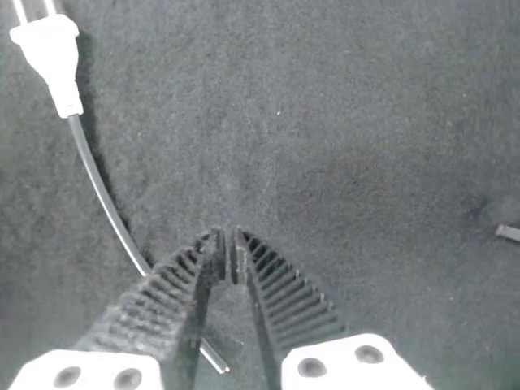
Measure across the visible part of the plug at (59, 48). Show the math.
True size ~ 2.0 cm
Edges: (33, 66), (74, 39)
Apparent size = sqrt((74 - 33)**2 + (66 - 39)**2) = 49 px
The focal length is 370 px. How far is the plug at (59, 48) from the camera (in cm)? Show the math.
Depth = focal length * true size / apparent size = 370 * 2.0 / 49 = 15.1 cm
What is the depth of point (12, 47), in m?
0.161
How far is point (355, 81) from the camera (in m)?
0.152
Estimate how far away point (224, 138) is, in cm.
15.7
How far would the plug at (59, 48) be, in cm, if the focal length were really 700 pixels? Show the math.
Depth = focal length * true size / apparent size = 700 * 2.0 / 49 = 28.6 cm
